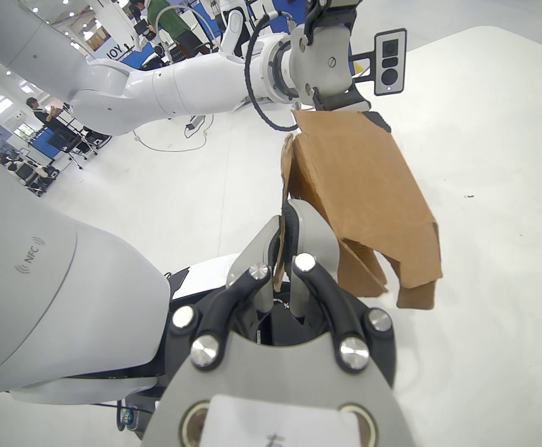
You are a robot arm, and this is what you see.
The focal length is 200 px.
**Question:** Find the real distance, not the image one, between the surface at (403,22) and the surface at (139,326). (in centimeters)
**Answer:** 316.1 centimetres

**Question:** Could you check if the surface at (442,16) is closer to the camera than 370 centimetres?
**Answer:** Yep

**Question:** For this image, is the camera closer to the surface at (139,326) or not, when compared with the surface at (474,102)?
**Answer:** Yep

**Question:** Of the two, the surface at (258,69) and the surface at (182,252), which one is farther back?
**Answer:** The surface at (182,252)

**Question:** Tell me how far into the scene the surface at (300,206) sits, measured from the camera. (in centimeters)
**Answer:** 10.8 centimetres

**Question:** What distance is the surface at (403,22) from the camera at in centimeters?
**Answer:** 203.1 centimetres

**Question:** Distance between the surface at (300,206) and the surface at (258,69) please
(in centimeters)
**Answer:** 23.5 centimetres

